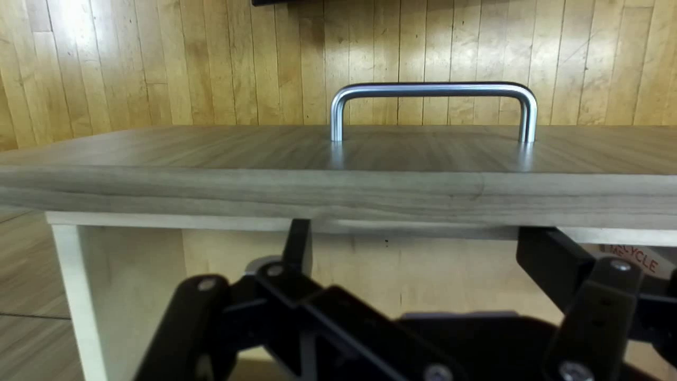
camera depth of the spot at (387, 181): 14.2 cm
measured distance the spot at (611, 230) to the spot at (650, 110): 92.3 cm
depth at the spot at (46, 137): 103.0 cm
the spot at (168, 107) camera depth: 96.6 cm
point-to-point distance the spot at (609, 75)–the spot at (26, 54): 138.3 cm
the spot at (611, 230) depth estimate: 13.8 cm
